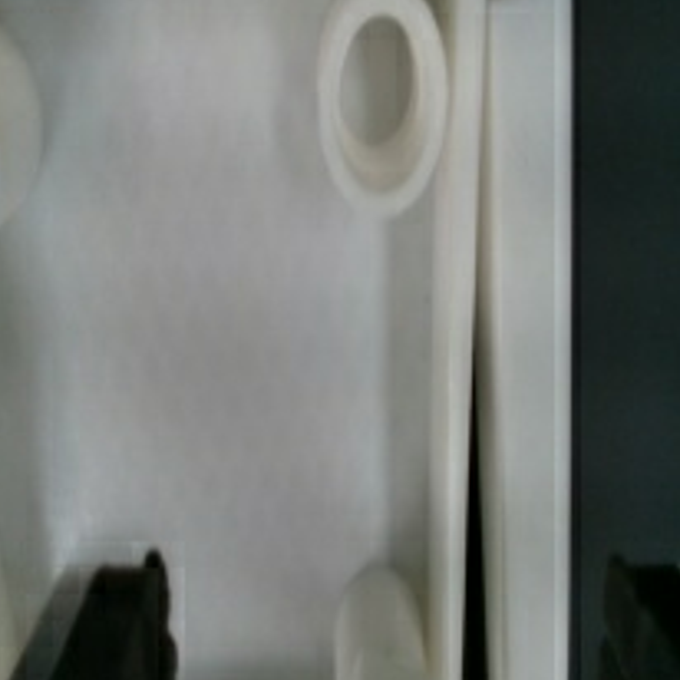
Work out how far pixel (140,54) is from the camera's viewpoint. (Unit: centimetres)
Answer:
15 cm
Pixel (170,500) — depth in centimetres?
Answer:
19 cm
So how far away from us is pixel (536,123) in this picture in centimetres?
Answer:
13 cm
how far away is pixel (110,361) from the camera in this shot
(Unit: centimetres)
Answer:
17 cm
How far are pixel (1,236) and pixel (533,391) from each other in centimetres?
Answer:
16 cm
